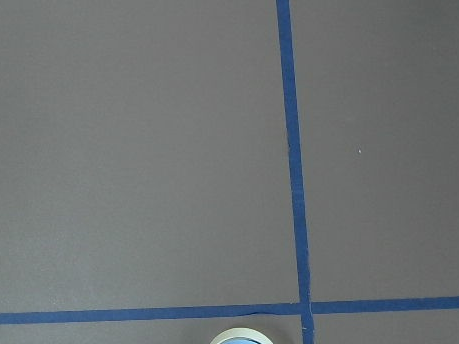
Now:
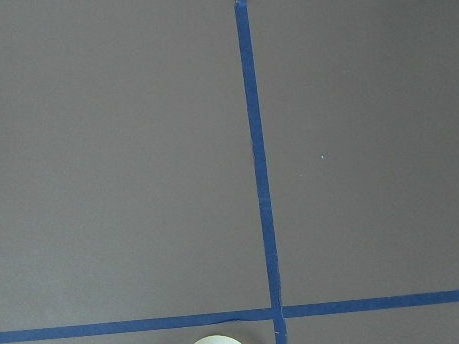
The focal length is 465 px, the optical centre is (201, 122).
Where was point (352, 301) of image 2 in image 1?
[383, 300]
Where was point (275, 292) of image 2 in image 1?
[304, 287]
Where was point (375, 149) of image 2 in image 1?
[415, 145]
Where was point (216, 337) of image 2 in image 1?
[241, 329]
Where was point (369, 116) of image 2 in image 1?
[410, 111]
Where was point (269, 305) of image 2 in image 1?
[297, 300]
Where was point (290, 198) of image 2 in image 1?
[324, 192]
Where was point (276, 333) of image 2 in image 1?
[303, 329]
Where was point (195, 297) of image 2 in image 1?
[222, 288]
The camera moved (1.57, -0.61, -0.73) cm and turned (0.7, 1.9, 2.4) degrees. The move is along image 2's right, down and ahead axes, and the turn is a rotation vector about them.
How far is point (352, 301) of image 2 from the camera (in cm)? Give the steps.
Match in image 1: (383, 300)
Lens distortion: small
Corrected for the turn = (383, 300) rotated by (-0.7, -1.9, -2.4) degrees = (374, 297)
Parallax in x = 374 - 352 = 22 px
Pixels from centre = 374 - 201 = 173 px
Depth = (focal length · move right - pixels from centre · move ahead) / parallax = (465 · 1.57 - 173 · (-0.73)) / 22 = (730.05 - (-126.29)) / 22 = 856.34 / 22 = 38.9 cm
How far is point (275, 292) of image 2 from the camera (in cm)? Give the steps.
Match in image 1: (304, 287)
Lens distortion: small
Corrected for the turn = (304, 287) rotated by (-0.7, -1.9, -2.4) degrees = (295, 288)
Parallax in x = 295 - 275 = 20 px
Pixels from centre = 295 - 201 = 94 px
Depth = (focal length · move right - pixels from centre · move ahead) / parallax = (465 · 1.57 - 94 · (-0.73)) / 20 = (730.05 - (-68.62)) / 20 = 798.67 / 20 = 39.9 cm
